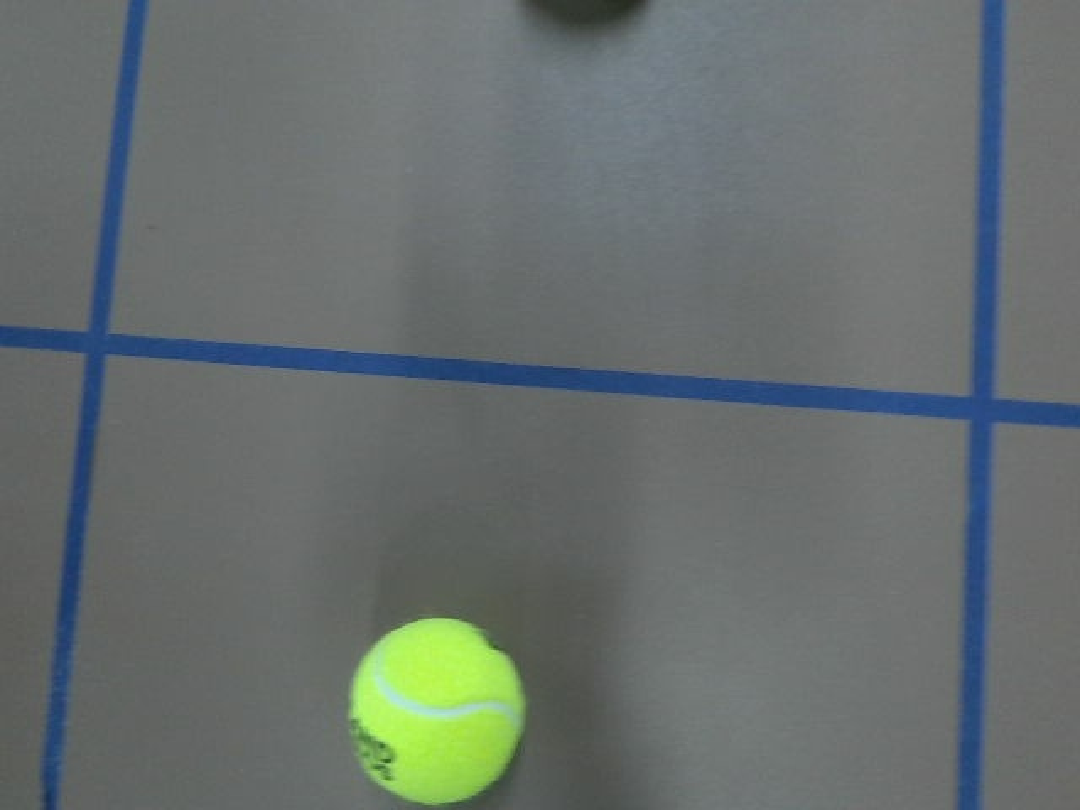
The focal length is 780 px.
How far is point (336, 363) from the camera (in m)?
0.366
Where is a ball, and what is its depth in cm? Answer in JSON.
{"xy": [436, 699], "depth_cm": 29.0}
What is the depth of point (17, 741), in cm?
36.8
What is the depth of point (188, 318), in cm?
37.3
